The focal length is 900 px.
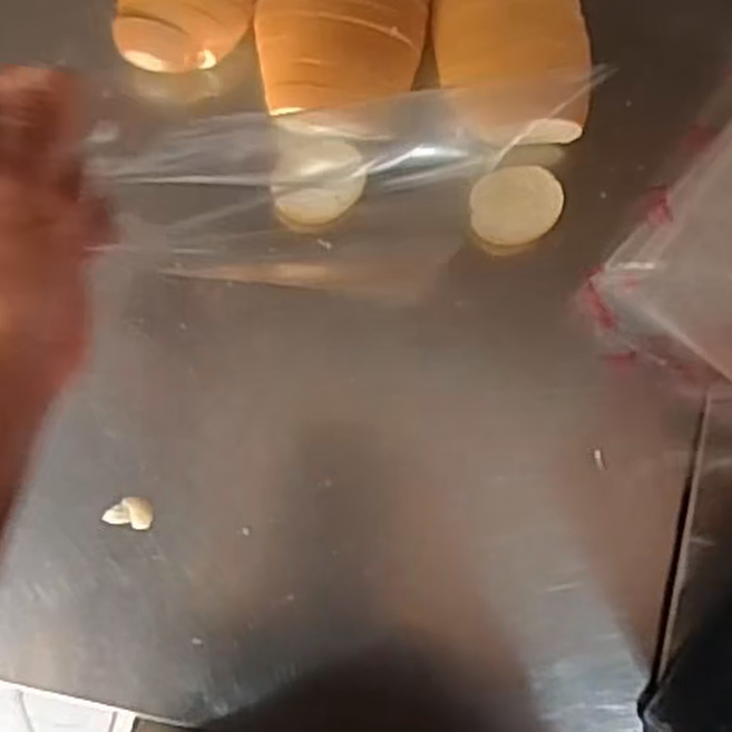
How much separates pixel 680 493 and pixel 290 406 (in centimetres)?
23.8

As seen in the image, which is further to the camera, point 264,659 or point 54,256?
point 264,659

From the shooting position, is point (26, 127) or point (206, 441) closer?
point (26, 127)

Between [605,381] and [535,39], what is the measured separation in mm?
204

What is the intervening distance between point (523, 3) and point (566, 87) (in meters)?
0.05

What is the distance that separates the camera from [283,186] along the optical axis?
21.14 inches

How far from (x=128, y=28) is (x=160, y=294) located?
0.16 metres

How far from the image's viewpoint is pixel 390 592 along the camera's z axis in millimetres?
534

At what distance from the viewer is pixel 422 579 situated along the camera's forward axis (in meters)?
0.54

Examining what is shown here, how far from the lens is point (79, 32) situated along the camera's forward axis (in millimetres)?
559

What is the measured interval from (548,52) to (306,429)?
263mm

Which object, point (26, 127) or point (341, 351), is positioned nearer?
point (26, 127)

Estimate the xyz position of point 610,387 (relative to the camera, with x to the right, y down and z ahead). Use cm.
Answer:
(14.5, 1.3, 53.7)

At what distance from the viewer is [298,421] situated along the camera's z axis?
21.30 inches

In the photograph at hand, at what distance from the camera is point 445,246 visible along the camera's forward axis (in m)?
0.55

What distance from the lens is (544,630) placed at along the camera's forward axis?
0.53 meters

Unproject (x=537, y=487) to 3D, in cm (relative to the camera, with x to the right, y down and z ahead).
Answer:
(10.2, 7.2, 53.9)

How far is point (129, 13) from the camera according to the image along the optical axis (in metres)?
0.52

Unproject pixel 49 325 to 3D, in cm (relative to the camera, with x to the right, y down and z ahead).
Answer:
(-11.9, -1.5, 33.3)

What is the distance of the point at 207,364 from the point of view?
53.5 cm

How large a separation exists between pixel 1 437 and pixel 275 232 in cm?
25.5
